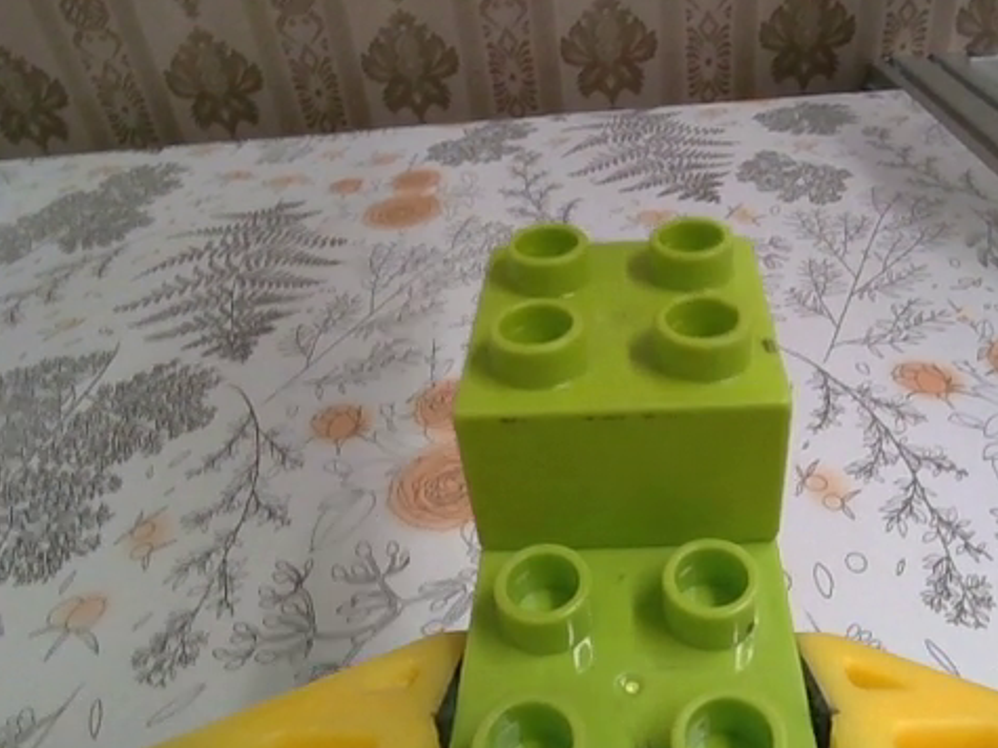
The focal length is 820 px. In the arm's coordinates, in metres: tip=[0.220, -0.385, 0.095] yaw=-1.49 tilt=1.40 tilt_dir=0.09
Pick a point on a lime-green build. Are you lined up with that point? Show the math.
Lime-green build: at (627, 509)
Going straight down, the gripper lands at: (634, 681)
Gap right in the picture ≈ 0.001 m
Gap up in the picture ≈ 0.003 m
Picture right, in the arm's axes = (cos(yaw), sin(yaw)) = (cos(-1.49), sin(-1.49)) = (0.081, -0.997)
Picture up, in the arm's axes = (-sin(yaw), cos(yaw)) = (0.997, 0.081)
Move = gap right × picture right + gap up × picture up = 0.001 × (0.081, -0.997) + 0.003 × (0.997, 0.081) = (0.003, -0.001) m
Target = tip + move = (0.220, -0.385) + (0.003, -0.001) = (0.223, -0.386) m
Distance to move = √(0.003² + (-0.001)²) = 0.003 m
Lined up (within 0.02 m)? 0.003 < 0.02, so yes
